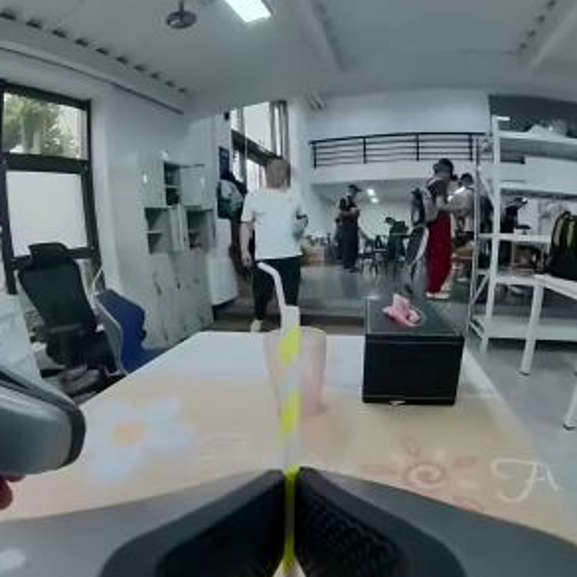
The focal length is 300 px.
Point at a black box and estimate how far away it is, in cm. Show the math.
Pixel: (410, 364)
Opposite edges: (365, 348), (460, 352)
Apparent size = √((460 - 365)² + (352 - 348)²) = 95 px
True size ≈ 12.0 cm
Depth = focal length · true size / apparent size = 300 · 12.0 / 95 = 37.9 cm
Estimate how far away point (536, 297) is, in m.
1.754
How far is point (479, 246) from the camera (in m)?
2.654
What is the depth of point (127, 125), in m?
2.470
